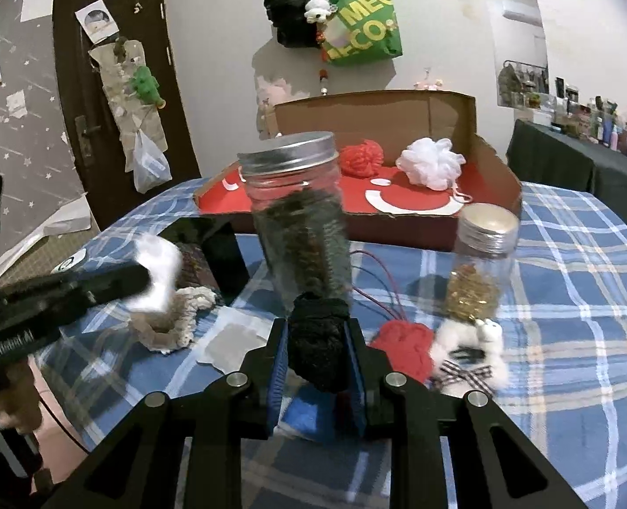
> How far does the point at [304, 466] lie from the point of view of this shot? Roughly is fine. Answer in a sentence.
I'd estimate 110 millimeters.
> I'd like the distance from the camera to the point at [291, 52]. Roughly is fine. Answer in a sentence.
It's roughly 1078 millimeters from the lens.
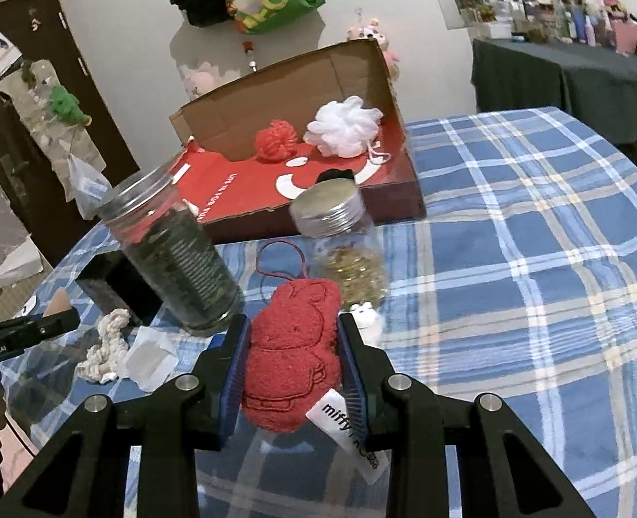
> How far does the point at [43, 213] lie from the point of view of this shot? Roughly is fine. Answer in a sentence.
I'd estimate 960 millimeters.
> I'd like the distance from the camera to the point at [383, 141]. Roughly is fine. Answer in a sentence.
It's roughly 382 millimeters from the lens.
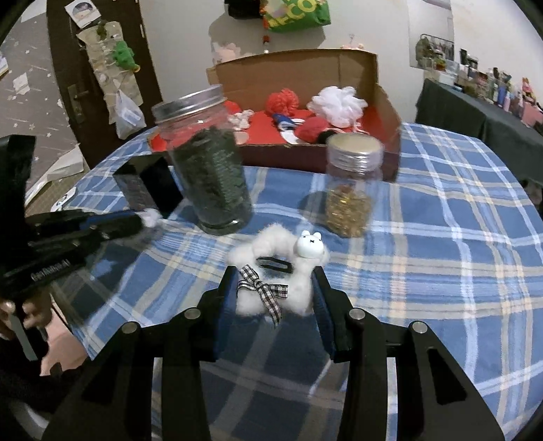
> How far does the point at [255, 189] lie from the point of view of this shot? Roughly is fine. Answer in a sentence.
I'd estimate 243 millimeters.
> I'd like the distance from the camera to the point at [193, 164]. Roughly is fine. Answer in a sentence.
It's roughly 151 millimeters from the lens.
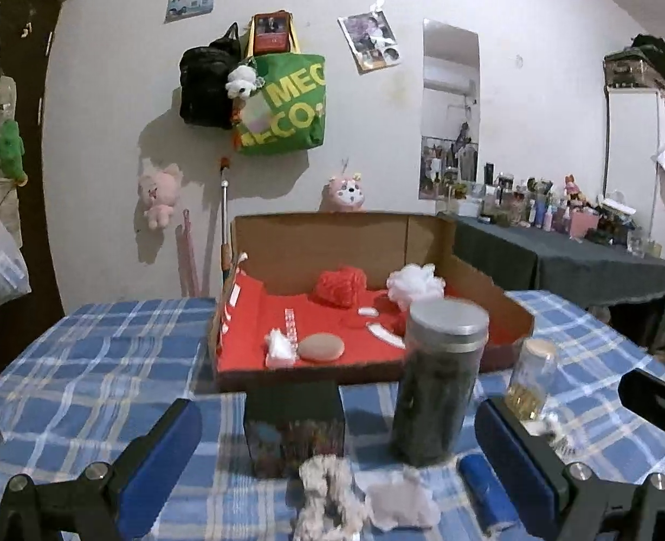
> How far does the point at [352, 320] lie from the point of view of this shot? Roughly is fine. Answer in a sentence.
I'd estimate 473 millimeters.
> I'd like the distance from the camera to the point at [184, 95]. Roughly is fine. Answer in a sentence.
It's roughly 1011 millimeters from the lens.
